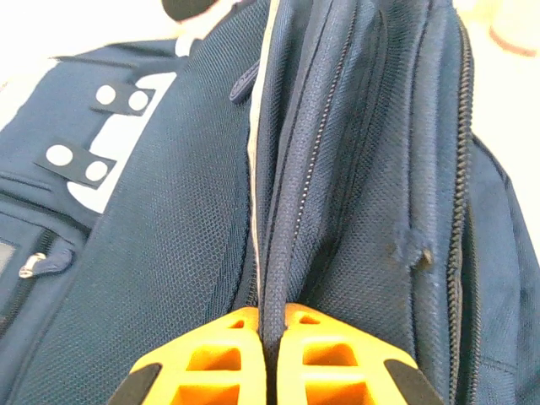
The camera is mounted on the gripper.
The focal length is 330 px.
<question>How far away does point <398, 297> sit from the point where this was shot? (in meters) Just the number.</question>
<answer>0.076</answer>
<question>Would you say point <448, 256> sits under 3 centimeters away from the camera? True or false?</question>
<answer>false</answer>
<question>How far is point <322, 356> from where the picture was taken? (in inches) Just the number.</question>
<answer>2.8</answer>
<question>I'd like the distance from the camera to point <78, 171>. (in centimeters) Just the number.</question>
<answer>21.9</answer>
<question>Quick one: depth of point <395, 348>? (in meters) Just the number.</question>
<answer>0.066</answer>
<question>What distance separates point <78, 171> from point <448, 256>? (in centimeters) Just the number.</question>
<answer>22.3</answer>
